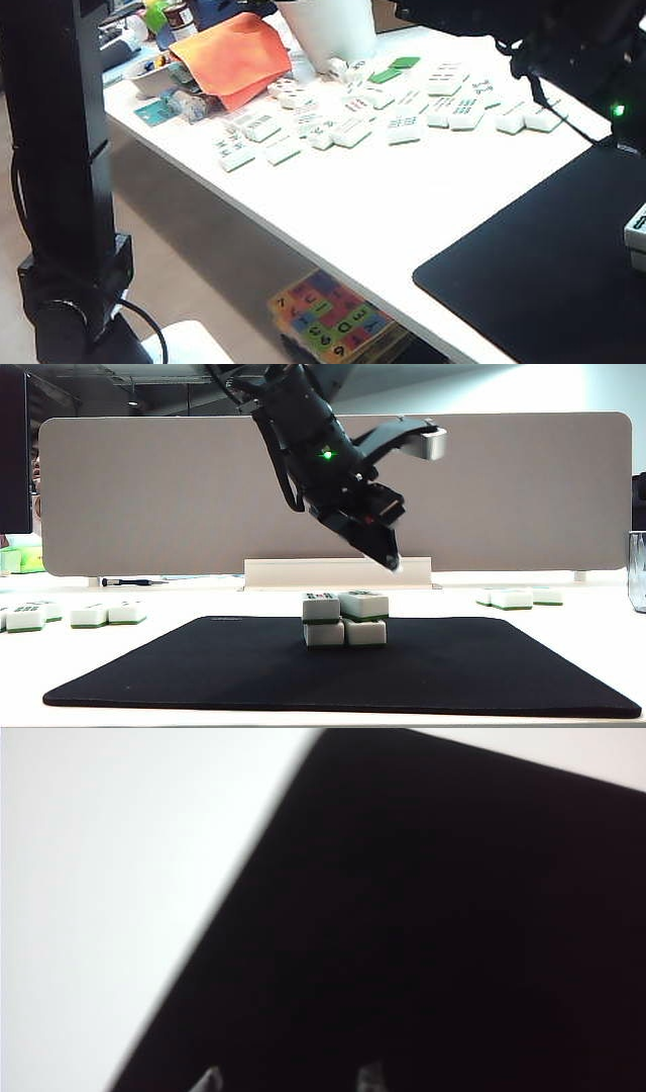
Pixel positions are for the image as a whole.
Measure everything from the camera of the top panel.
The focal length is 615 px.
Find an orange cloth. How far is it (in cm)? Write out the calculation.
Position in the image: (238, 54)
Edges: (197, 82), (274, 29)
Apparent span = sqrt((274 - 197)**2 + (82 - 29)**2) = 93 px
Real span ~ 15.9 cm
Distance = focal length * real span / apparent span = 615 * 15.9 / 93 = 105.1 cm
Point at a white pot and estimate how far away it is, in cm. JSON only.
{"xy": [337, 27], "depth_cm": 99.0}
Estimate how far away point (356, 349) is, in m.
1.297
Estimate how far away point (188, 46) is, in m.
1.003
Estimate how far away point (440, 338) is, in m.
0.504
